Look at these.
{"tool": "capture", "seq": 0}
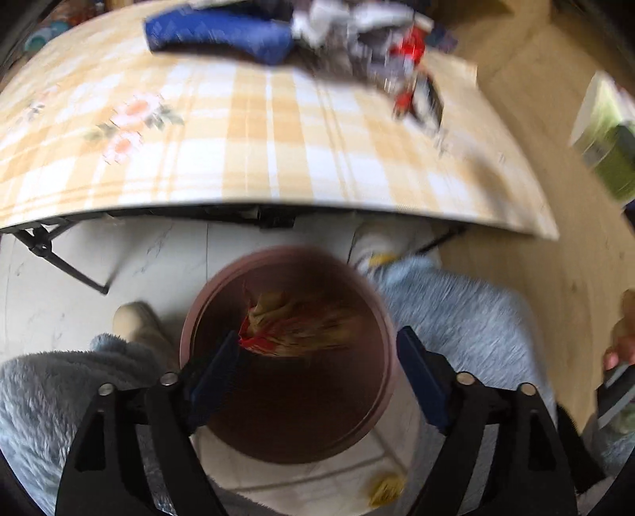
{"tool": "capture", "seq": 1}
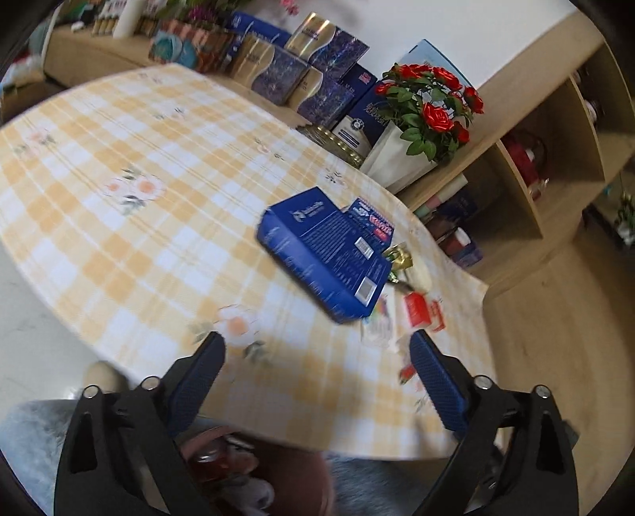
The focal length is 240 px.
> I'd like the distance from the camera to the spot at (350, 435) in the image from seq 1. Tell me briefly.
Somewhere near 19.7 centimetres.
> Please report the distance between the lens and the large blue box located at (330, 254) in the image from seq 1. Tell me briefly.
About 25.9 centimetres from the camera.
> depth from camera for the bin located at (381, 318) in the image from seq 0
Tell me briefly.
Close to 30.5 centimetres.
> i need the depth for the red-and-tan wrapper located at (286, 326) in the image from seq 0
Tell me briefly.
Looks like 33.9 centimetres.
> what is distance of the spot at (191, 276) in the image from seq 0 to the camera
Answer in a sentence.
It's 54.2 centimetres away.
